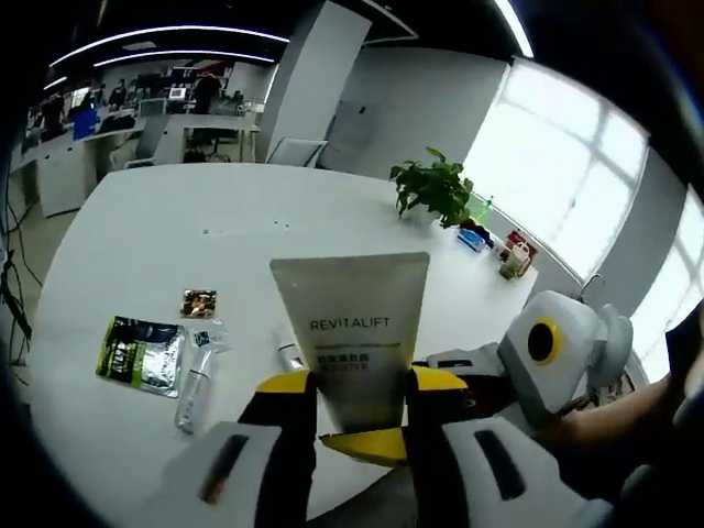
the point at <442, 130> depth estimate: 7.3 ft.
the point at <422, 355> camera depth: 1.4 ft.
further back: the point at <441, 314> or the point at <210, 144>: The point at <210, 144>.
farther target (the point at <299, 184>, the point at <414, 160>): The point at <414, 160>.
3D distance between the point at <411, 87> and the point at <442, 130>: 2.7 ft.
